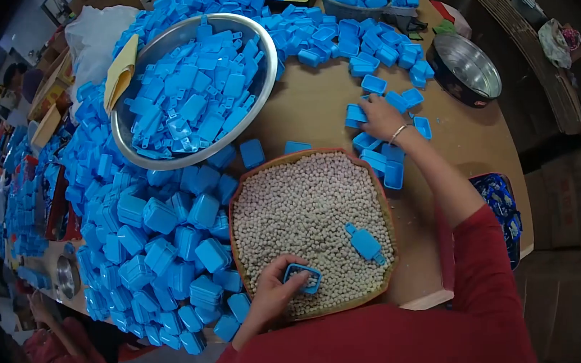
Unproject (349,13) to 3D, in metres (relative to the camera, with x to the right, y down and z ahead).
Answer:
(0.161, -0.499, 0.496)

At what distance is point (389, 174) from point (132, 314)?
26.89 inches

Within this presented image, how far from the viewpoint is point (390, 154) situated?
429mm

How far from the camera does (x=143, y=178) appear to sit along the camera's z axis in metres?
0.414

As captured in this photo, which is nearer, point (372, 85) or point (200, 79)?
point (200, 79)

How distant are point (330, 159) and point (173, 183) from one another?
1.099ft

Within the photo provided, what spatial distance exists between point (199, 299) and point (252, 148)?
30.5 cm

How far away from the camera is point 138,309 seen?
34.4 centimetres

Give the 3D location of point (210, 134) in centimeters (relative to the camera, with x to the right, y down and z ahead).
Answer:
(-15.6, -9.1, 40.8)

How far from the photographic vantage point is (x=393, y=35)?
0.498m

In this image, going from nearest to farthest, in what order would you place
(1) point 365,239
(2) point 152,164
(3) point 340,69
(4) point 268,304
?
(4) point 268,304 → (2) point 152,164 → (1) point 365,239 → (3) point 340,69

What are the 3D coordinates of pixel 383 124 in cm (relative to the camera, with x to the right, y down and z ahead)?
(16.8, -10.7, 37.2)

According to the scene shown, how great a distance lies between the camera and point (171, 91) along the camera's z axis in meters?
0.394

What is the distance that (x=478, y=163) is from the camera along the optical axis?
0.424 meters

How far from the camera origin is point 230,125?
41.5 centimetres

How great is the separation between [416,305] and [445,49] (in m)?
0.777

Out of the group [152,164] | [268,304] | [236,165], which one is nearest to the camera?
[268,304]

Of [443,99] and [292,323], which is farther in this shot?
[443,99]

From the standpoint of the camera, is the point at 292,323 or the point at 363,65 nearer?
the point at 292,323

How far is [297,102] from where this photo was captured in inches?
19.71

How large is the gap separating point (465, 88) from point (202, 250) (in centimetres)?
74.9

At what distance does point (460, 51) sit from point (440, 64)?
0.700 ft

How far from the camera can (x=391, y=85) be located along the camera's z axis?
1.633 feet
